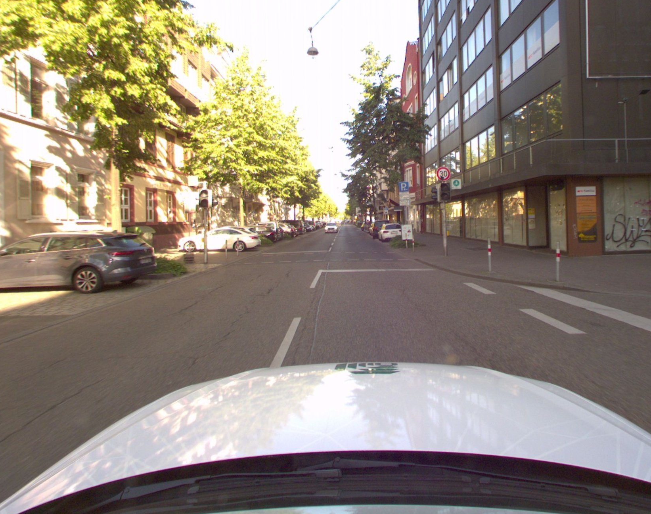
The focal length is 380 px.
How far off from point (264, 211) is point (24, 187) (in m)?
42.7

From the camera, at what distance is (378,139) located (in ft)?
77.9

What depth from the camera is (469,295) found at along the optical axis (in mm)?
7880

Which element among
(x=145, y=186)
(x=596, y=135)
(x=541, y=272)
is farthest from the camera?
(x=145, y=186)

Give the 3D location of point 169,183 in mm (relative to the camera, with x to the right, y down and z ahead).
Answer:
(-10475, -5040, 27054)

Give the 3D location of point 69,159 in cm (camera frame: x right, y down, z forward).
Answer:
(-1114, -434, 1777)

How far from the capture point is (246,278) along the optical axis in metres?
11.6

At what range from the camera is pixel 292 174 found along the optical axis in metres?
36.5

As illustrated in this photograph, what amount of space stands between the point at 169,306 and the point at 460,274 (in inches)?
303

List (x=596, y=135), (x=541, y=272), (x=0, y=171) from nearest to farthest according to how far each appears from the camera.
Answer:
(x=541, y=272), (x=596, y=135), (x=0, y=171)

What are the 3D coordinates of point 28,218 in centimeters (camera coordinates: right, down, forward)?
(-1121, -153, 1579)

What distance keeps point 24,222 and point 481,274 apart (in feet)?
54.1

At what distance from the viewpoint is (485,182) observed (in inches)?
659

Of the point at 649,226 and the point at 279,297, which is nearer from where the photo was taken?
the point at 279,297

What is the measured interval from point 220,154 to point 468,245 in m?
16.2

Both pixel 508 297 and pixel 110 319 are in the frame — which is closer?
pixel 110 319

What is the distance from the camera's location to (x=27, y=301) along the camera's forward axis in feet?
29.8

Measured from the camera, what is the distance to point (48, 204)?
16915mm

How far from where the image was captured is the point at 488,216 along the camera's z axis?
65.9 ft

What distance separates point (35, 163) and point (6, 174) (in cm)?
160

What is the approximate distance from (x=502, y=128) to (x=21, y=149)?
20.4 m

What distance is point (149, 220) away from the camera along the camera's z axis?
2511 centimetres

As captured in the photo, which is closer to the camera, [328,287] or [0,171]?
[328,287]
